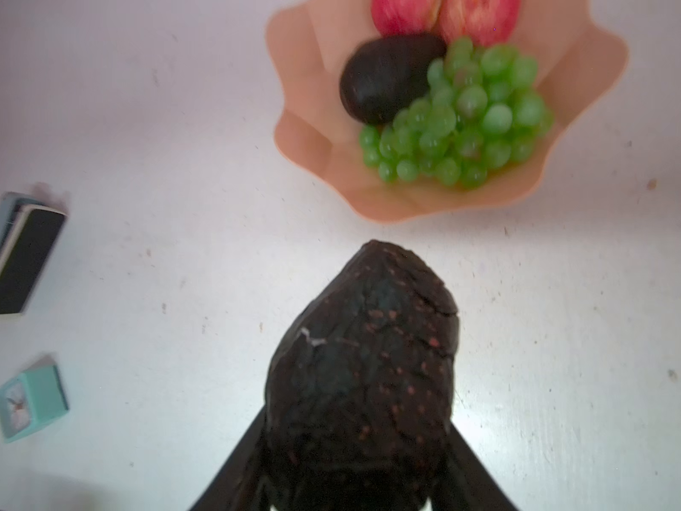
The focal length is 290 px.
Input: I'd like the distance from the camera to pixel (82,239).
(a) 200 millimetres
(b) 667 millimetres
(c) 109 millimetres
(d) 365 millimetres
Output: d
Input: Need the closer of pixel (353,280) and pixel (625,417) to the camera.
(a) pixel (625,417)
(b) pixel (353,280)
Output: b
Input: Is pixel (619,244) or pixel (527,187) the nearer one?
(a) pixel (527,187)
(b) pixel (619,244)
Output: a
Input: What depth would a depth sensor at the camera report for pixel (289,192)?
(a) 140 millimetres
(b) 631 millimetres
(c) 297 millimetres
(d) 1337 millimetres
Output: c
Input: What's the depth of pixel (150,363) in this frame?
(a) 82 millimetres
(b) 163 millimetres
(c) 327 millimetres
(d) 654 millimetres
Output: c
